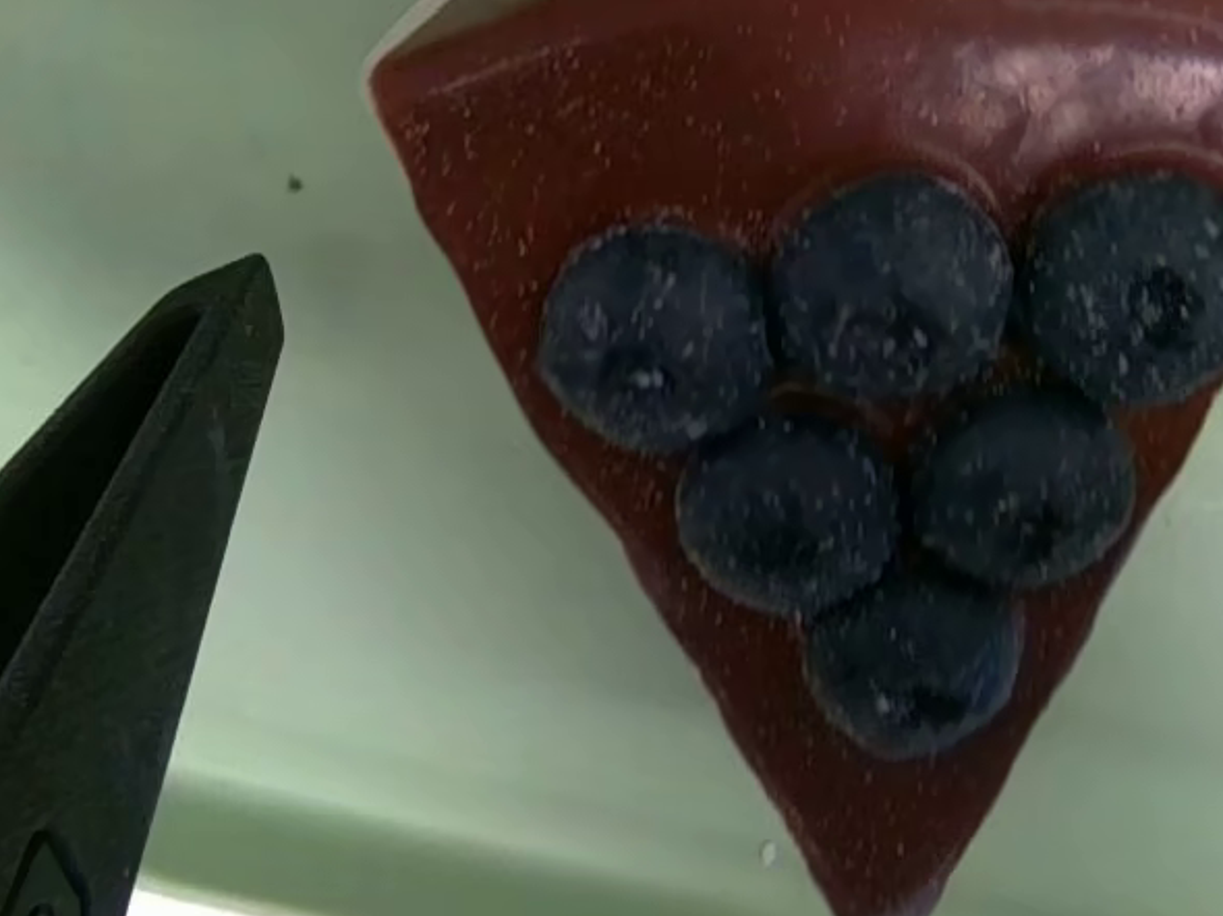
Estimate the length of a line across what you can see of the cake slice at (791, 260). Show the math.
Physical size ~ 6.4 cm
Opposite edges: (392, 31), (1172, 478)
Size in pixels = sqrt((1172 - 392)**2 + (478 - 31)**2) = 899 px
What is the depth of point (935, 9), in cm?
8.6
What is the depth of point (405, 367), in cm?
14.5
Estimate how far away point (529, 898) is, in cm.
16.9
